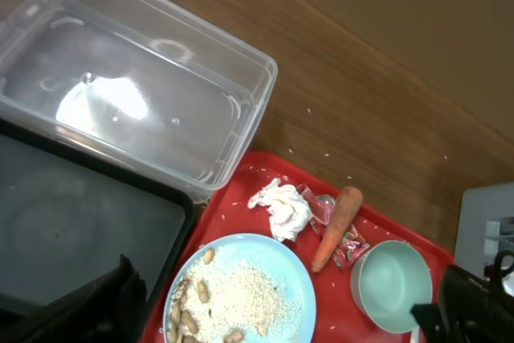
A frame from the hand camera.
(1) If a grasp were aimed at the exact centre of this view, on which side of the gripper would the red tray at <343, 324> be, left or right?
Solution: Right
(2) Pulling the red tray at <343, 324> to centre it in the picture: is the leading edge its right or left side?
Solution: Left
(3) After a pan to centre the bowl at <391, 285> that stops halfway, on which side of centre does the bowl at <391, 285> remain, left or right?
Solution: Right
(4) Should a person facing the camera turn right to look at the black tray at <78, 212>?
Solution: Yes
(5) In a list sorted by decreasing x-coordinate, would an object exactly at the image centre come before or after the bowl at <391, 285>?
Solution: After
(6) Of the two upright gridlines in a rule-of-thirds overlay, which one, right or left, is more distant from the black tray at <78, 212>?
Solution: Right
